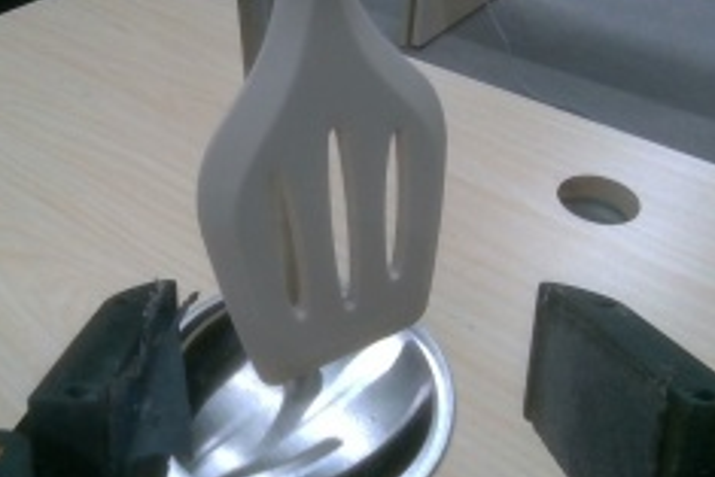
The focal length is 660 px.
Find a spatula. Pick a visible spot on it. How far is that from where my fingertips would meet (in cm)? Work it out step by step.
Where the fingertips would meet: at (346, 320), depth ~ 11.2 cm
Spatula: at (336, 95), depth ~ 17.9 cm
Ahead = object depth - fingertip depth = 17.9 - 11.2 = 6.7 cm
Right of the fingertips ~ 0.3 cm
Down from the fingertips ~ -5.7 cm
Total distance = sqrt(ahead**2 + right**2 + down**2) = sqrt(6.7**2 + 0.3**2 + (-5.7)**2) = 8.8 cm
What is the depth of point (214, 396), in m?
0.310
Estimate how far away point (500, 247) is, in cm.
38.5
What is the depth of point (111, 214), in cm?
40.9
